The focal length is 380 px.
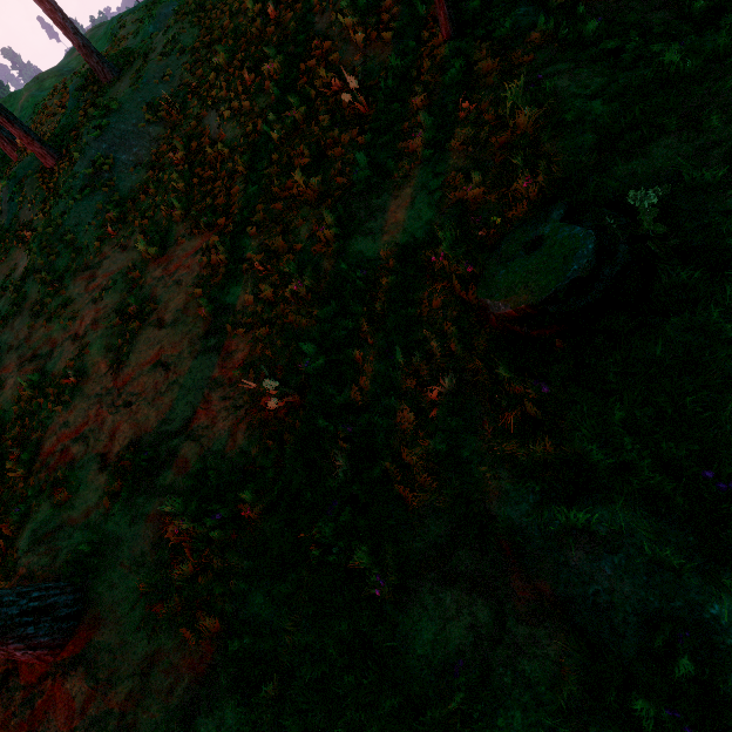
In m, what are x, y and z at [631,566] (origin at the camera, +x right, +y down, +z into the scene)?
(1.99, 1.50, 2.80)

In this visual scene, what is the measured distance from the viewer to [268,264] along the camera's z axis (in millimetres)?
6895

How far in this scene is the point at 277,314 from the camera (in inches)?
245

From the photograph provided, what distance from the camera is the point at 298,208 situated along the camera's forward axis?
6.87 metres

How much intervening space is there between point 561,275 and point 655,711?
10.7 ft

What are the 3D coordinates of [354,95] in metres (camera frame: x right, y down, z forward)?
(-0.22, -5.45, 7.60)

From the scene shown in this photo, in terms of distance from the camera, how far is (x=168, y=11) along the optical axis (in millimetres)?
19510

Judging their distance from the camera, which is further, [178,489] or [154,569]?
[178,489]

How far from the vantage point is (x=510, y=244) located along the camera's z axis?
4.08m

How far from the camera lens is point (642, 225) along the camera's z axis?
3.27 meters

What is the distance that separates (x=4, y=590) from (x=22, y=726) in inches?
64.7

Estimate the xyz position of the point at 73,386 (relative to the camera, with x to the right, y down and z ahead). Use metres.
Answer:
(-6.52, 0.46, 8.37)

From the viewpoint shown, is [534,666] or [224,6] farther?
[224,6]

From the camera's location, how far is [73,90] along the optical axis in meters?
17.7

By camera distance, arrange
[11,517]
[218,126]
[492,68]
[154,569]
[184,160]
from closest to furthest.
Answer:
[154,569] → [492,68] → [11,517] → [218,126] → [184,160]

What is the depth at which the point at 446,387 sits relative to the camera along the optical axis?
4.14 metres

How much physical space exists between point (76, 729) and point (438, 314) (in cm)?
630

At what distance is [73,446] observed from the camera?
7457 mm

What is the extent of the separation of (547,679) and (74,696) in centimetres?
528

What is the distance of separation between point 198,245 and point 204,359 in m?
3.50

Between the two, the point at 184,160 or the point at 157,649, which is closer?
the point at 157,649

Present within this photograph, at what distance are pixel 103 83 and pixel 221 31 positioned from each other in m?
7.28

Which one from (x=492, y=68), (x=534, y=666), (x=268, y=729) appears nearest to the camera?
(x=534, y=666)
